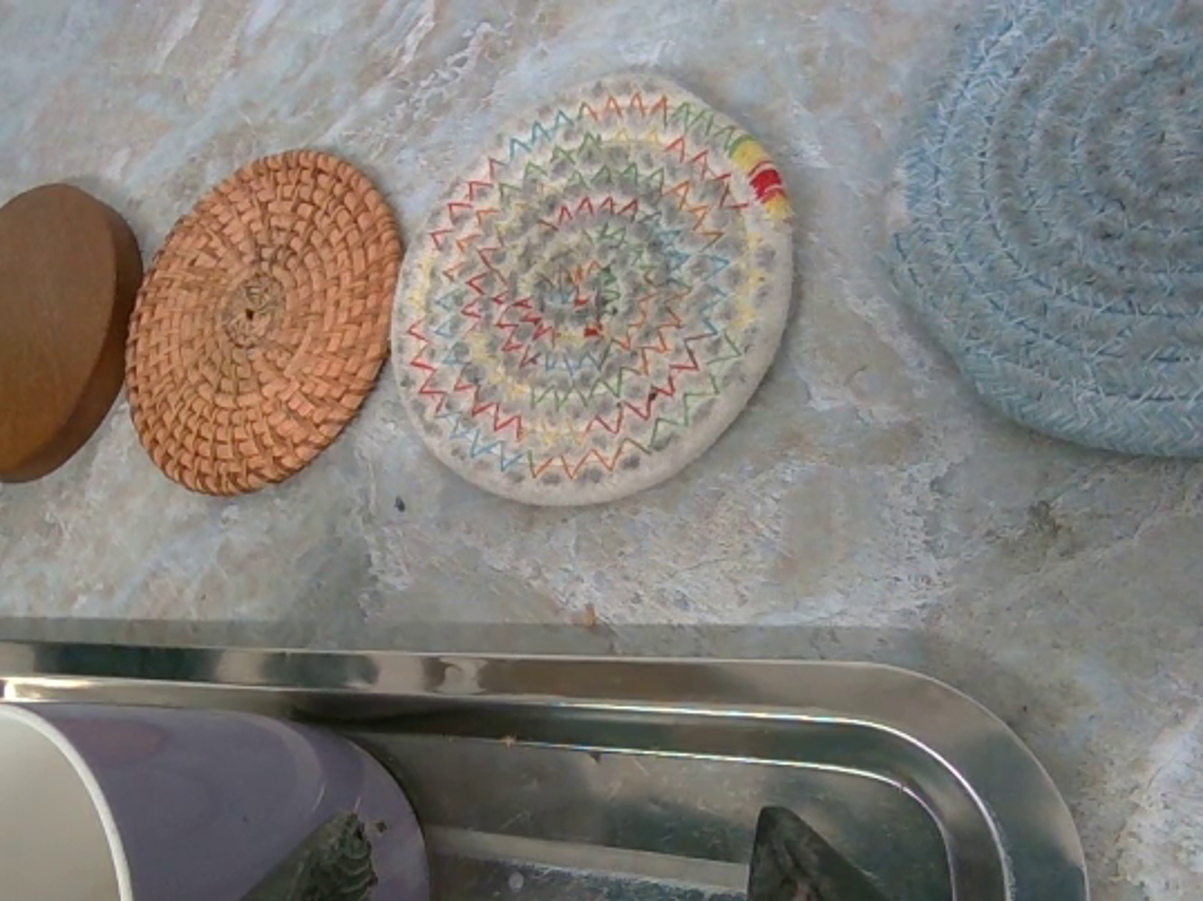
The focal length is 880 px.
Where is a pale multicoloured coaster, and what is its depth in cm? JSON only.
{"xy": [593, 285], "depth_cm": 20.7}
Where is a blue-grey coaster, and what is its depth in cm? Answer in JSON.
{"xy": [1072, 217], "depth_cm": 16.3}
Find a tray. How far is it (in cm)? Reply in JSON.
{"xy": [589, 794], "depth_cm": 19.2}
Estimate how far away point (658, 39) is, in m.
0.219
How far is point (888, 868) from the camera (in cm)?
16.2
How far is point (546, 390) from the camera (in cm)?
20.8
